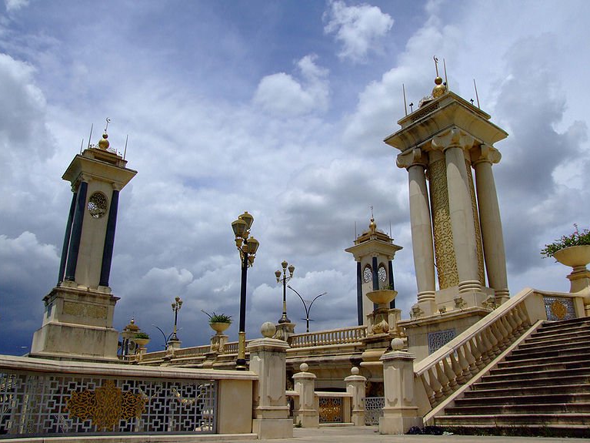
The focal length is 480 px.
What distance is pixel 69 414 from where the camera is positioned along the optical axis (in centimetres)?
748

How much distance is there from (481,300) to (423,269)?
2562 mm

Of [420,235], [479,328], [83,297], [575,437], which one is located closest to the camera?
[575,437]

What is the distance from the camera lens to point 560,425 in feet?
26.3

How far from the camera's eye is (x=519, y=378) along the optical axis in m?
10.8

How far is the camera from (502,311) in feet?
44.2

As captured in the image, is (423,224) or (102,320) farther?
(102,320)

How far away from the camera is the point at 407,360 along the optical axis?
33.7 ft

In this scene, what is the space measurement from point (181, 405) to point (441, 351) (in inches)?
244

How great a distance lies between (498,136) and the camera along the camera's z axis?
66.0 ft

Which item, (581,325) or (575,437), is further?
(581,325)

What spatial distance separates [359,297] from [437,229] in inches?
754

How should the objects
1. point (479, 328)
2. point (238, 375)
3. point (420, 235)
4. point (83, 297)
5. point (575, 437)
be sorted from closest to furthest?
point (575, 437), point (238, 375), point (479, 328), point (420, 235), point (83, 297)

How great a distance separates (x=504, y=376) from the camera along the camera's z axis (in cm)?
1114

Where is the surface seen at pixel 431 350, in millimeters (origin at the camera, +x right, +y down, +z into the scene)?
(4627, 4389, 16224)

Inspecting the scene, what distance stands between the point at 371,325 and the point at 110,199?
1681 centimetres

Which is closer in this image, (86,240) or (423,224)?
(423,224)

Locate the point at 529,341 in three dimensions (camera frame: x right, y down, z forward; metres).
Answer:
(6.55, 3.35, 13.31)

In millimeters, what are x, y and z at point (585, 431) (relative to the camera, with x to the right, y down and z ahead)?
(4590, 3315, 7517)

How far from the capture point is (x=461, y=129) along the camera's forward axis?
735 inches

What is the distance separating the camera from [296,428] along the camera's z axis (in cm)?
1383

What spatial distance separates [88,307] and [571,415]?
73.1ft

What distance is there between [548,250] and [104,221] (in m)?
22.3
